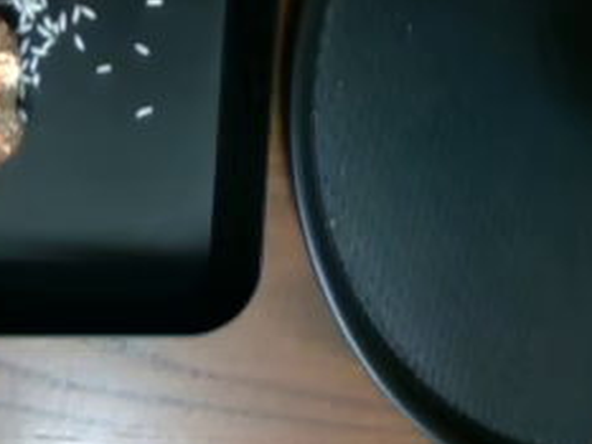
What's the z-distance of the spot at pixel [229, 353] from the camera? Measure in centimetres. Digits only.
34.4
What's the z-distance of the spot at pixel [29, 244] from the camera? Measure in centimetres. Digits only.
30.9
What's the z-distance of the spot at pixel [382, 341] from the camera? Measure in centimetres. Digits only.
35.8
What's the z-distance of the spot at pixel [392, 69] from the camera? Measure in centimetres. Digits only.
34.0
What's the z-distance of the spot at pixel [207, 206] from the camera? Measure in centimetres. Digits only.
32.9
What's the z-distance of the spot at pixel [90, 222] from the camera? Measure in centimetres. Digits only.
31.5
